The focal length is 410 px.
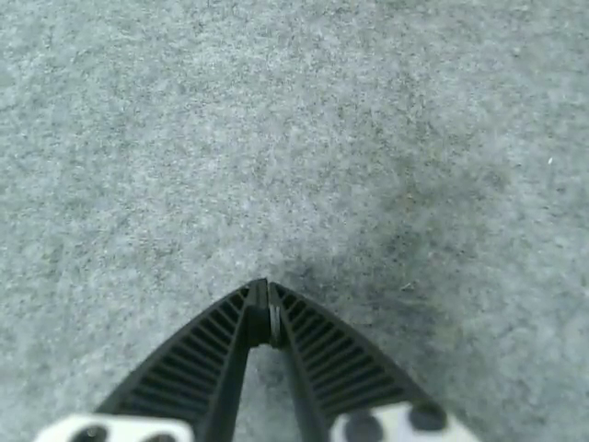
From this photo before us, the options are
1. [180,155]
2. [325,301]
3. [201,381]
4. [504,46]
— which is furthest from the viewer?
[504,46]

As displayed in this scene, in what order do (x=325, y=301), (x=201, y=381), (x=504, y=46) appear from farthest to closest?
(x=504, y=46)
(x=325, y=301)
(x=201, y=381)

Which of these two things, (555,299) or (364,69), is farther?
(364,69)

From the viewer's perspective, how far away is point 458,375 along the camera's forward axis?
0.15 m

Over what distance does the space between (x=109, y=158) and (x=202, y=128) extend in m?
0.04

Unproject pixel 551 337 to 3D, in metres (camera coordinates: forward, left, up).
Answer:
(0.157, -0.097, -0.044)

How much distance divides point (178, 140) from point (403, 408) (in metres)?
0.15

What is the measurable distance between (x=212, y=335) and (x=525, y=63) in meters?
0.20

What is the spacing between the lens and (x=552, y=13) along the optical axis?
21.3 centimetres

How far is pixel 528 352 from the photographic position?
0.15 m

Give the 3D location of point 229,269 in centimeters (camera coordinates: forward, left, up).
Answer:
(16.5, 2.5, -1.9)

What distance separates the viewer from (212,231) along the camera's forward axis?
171mm

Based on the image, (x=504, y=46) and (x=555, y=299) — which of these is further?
(x=504, y=46)

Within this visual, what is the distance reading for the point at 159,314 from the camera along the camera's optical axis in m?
0.16

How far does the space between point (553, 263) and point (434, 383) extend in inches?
2.71

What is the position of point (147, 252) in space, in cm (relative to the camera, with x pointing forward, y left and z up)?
(16.7, 5.8, -1.3)

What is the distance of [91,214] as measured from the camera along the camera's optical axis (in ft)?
0.57

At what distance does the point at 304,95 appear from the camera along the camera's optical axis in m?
0.19

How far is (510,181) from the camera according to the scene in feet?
0.59

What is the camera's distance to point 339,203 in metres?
0.17

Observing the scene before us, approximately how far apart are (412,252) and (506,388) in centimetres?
5.8

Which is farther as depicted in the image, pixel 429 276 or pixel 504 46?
pixel 504 46

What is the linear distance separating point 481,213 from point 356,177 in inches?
2.12
